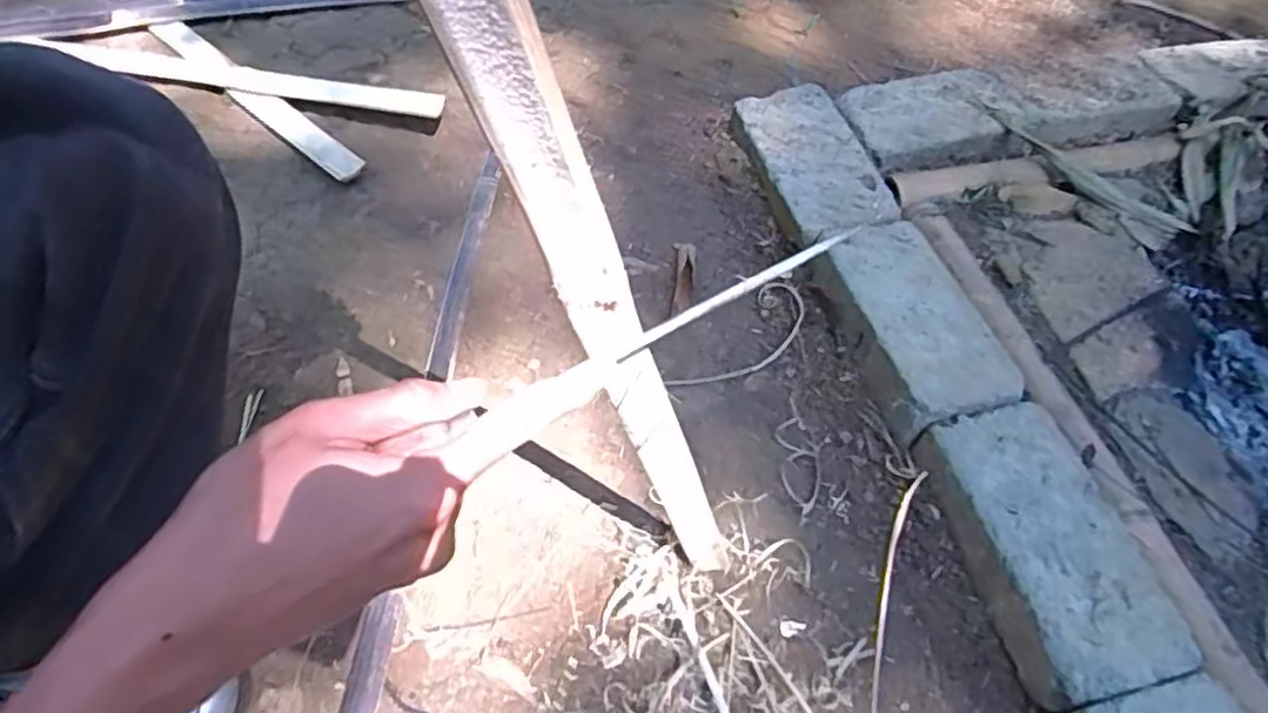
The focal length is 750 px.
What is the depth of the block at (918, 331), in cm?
69.6
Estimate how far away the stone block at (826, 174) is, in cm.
81.4
